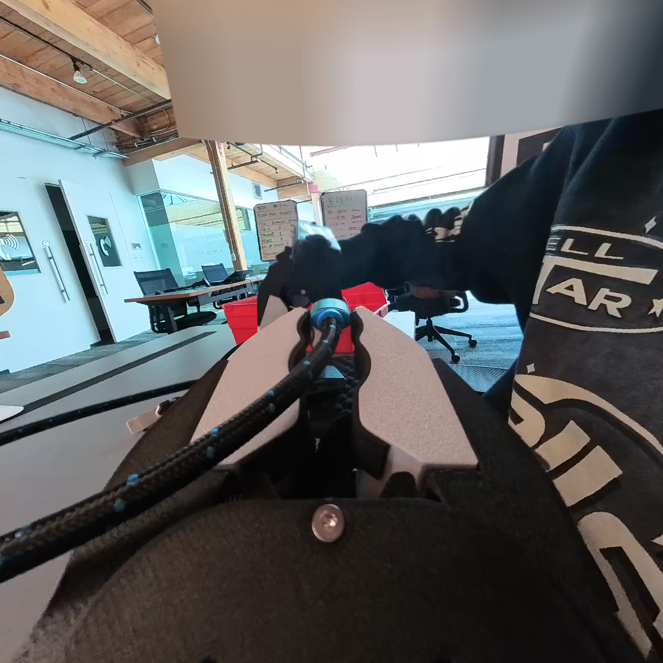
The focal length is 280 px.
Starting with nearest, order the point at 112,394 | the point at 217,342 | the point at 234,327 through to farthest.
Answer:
the point at 112,394, the point at 234,327, the point at 217,342

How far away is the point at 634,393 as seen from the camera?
13.2 centimetres

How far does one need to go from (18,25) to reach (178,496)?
16.727ft

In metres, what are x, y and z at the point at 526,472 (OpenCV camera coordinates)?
(0.043, 0.031, 0.061)

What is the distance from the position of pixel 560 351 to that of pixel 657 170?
0.364 ft

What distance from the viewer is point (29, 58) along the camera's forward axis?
3.156 m

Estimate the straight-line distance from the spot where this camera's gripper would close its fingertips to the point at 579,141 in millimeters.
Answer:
249

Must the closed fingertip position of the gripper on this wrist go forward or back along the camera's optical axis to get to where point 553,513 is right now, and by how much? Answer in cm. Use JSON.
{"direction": "back", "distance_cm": 9.0}

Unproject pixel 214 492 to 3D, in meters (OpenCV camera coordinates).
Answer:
(-0.024, 0.033, 0.058)

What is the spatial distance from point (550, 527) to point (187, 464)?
0.073m

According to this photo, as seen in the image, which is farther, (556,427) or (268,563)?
(556,427)

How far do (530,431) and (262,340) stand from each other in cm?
19.9

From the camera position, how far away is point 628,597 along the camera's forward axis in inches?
4.41

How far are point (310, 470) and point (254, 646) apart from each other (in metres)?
0.198

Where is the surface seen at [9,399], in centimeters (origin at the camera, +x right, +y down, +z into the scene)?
(-56.8, 12.0, 49.1)

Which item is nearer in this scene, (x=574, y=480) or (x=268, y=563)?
(x=268, y=563)

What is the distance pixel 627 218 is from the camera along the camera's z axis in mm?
162

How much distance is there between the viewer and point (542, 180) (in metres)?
0.265

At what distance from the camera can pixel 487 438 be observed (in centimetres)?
6.8

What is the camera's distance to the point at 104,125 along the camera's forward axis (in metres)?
3.799

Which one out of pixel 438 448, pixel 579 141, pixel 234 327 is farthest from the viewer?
pixel 234 327

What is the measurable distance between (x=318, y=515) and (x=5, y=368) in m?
5.320

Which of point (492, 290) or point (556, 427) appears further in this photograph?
point (492, 290)

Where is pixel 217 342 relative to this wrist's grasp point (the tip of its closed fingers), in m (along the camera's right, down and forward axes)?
(-0.287, 0.038, 0.557)

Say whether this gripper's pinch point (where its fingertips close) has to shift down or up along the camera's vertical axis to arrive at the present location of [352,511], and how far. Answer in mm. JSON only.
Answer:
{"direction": "down", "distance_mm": 43}

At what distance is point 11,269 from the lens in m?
3.532

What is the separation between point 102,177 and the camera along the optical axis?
459.5 centimetres
